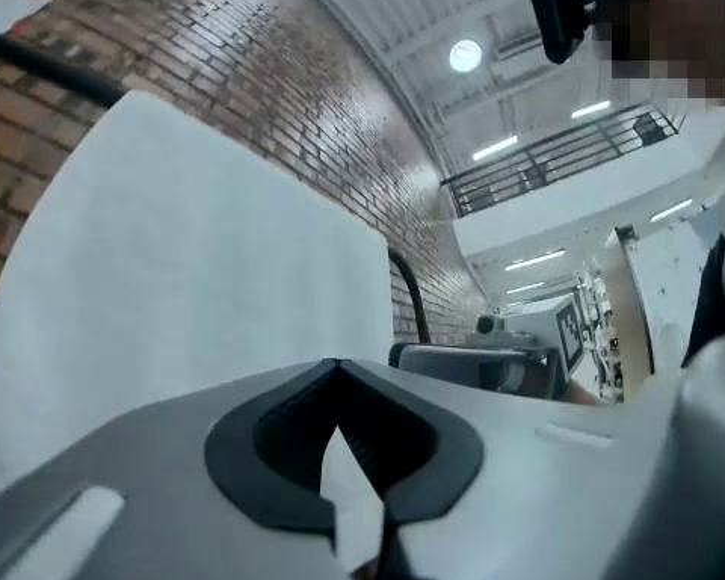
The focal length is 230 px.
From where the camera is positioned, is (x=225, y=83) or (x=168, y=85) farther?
(x=225, y=83)

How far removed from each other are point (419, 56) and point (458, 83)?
36.46 inches

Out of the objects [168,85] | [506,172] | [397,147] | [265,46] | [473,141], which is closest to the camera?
[168,85]

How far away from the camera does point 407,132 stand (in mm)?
2323

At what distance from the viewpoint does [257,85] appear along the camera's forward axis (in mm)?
472

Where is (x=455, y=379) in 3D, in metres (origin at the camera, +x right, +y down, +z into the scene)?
(0.065, 0.063, 0.156)

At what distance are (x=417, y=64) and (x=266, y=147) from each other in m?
4.199

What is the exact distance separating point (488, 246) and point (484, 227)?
290mm

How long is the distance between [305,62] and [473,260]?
3.268m

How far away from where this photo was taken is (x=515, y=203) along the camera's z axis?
2.766m

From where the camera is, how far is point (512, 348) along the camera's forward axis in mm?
186

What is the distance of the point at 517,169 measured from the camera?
289.1 cm

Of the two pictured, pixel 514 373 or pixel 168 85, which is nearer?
pixel 514 373

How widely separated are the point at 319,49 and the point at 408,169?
3.772 feet

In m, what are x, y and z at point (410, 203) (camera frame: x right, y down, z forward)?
(0.340, -0.590, 1.499)

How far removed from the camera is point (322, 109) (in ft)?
2.520

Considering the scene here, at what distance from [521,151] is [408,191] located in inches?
110.01

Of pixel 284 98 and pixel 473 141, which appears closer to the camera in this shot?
pixel 284 98

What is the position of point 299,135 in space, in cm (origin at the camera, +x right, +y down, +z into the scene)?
(-19.2, -49.4, 60.7)

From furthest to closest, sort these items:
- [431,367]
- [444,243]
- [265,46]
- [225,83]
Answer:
[444,243] > [265,46] > [225,83] > [431,367]

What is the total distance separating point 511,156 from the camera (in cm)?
285.9

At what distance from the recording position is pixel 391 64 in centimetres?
268.1

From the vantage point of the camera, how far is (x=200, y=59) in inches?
12.08
